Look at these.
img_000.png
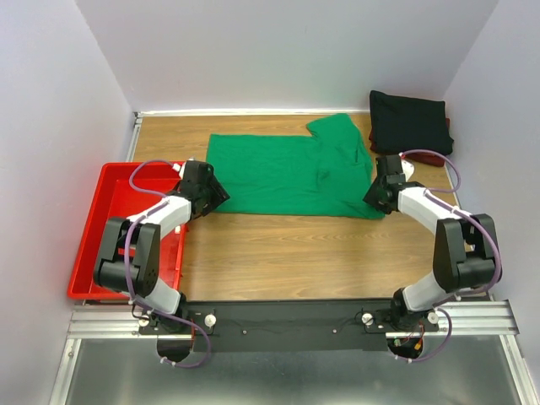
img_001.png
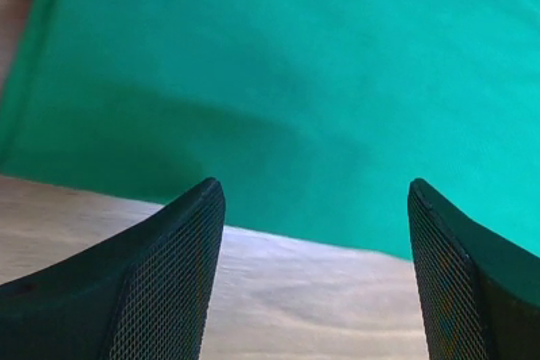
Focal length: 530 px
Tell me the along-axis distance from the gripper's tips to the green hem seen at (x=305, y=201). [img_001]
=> about 0.021 m
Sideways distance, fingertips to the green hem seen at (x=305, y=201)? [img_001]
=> 0.004 m left
